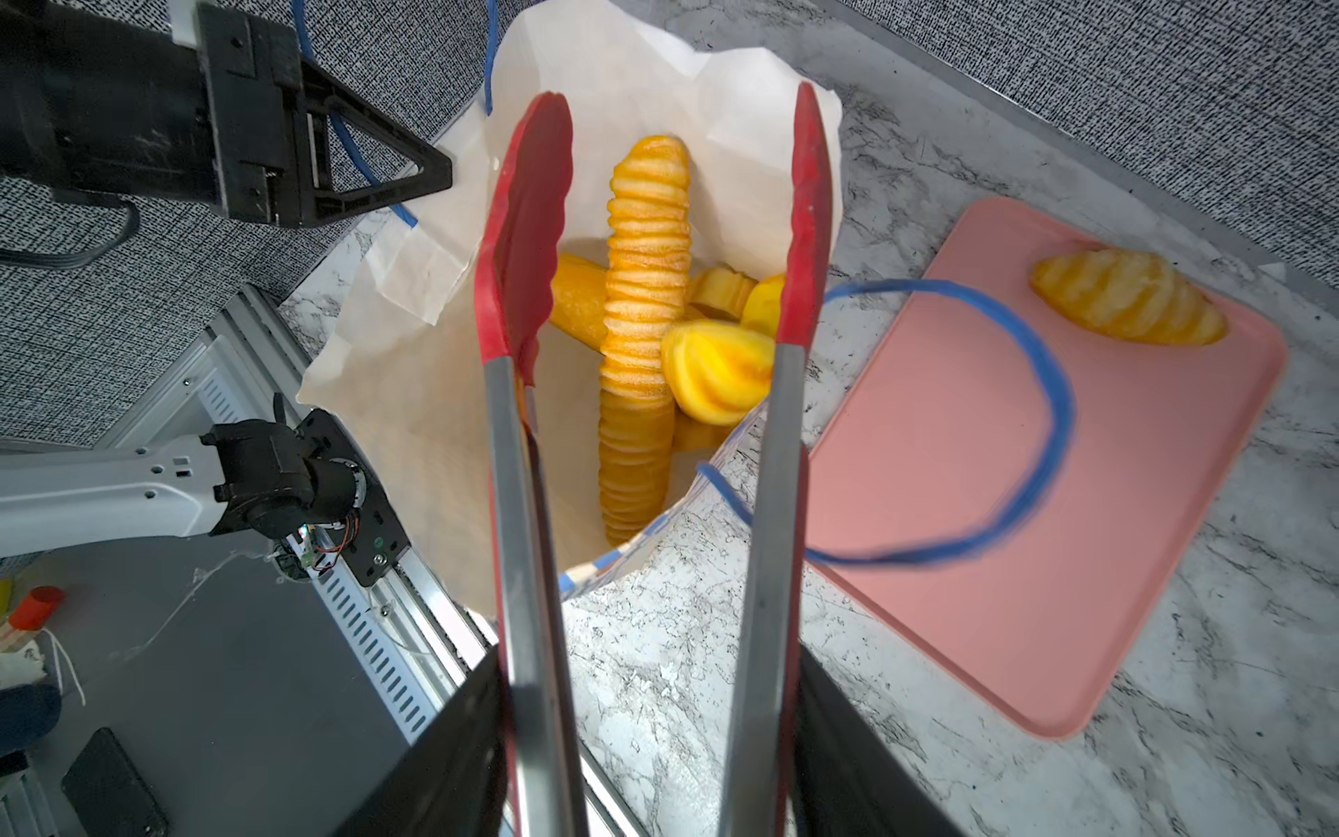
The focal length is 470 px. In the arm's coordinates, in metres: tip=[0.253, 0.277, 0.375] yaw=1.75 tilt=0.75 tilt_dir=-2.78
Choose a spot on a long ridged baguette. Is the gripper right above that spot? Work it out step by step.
Long ridged baguette: pixel (646, 326)
Going straight down, the gripper lands at: (709, 566)
Offset right in the picture ≈ -0.024 m
Offset up in the picture ≈ 0.135 m
Picture right, in the arm's axes = (cos(yaw), sin(yaw)) = (cos(1.75), sin(1.75)) = (-0.178, 0.984)
Picture up, in the arm's axes = (-sin(yaw), cos(yaw)) = (-0.984, -0.178)
Move = offset right * picture right + offset up * picture up = -0.024 * (-0.178, 0.984) + 0.135 * (-0.984, -0.178) = (-0.129, -0.048) m
Goal = tip + move = (0.253, 0.277) + (-0.129, -0.048) = (0.124, 0.229) m
Distance to move = sqrt((-0.129)^2 + (-0.048)^2) = 0.138 m
Lined up (within 0.02 m)? 0.138 >= 0.02, so no
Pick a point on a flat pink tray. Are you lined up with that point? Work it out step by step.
Flat pink tray: pixel (1015, 579)
Going straight down, the gripper lands at: (709, 566)
Offset right in the picture ≈ 0.254 m
Offset up in the picture ≈ -0.007 m
Picture right, in the arm's axes = (cos(yaw), sin(yaw)) = (cos(1.75), sin(1.75)) = (-0.178, 0.984)
Picture up, in the arm's axes = (-sin(yaw), cos(yaw)) = (-0.984, -0.178)
Move = offset right * picture right + offset up * picture up = 0.254 * (-0.178, 0.984) + (-0.007) * (-0.984, -0.178) = (-0.038, 0.251) m
Goal = tip + move = (0.253, 0.277) + (-0.038, 0.251) = (0.215, 0.528) m
Distance to move = sqrt((-0.038)^2 + 0.251^2) = 0.254 m
Lined up (within 0.02 m)? 0.254 >= 0.02, so no
